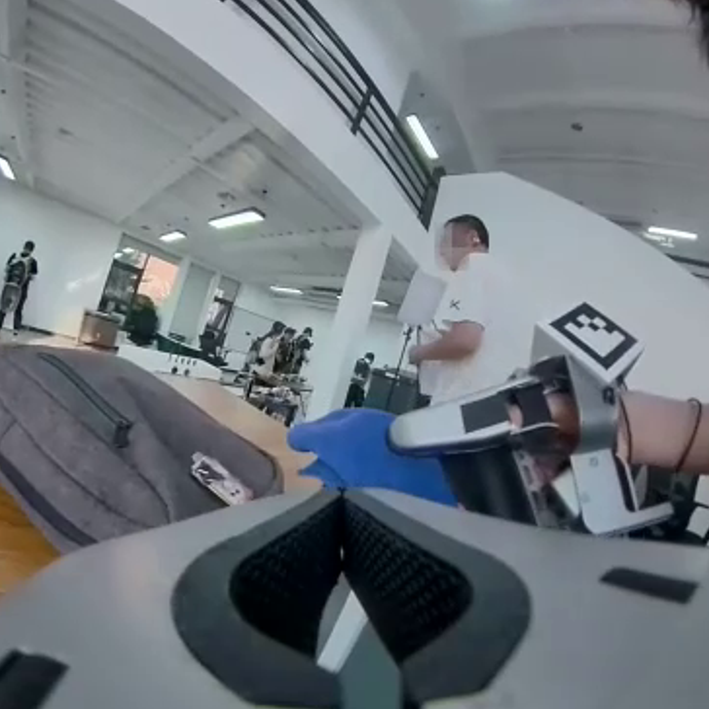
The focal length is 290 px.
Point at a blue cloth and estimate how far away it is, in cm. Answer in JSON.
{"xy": [347, 441], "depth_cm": 19.7}
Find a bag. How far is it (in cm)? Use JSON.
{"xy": [92, 445], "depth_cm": 20.5}
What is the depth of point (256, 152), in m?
2.444
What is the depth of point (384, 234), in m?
2.828
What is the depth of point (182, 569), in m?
0.053
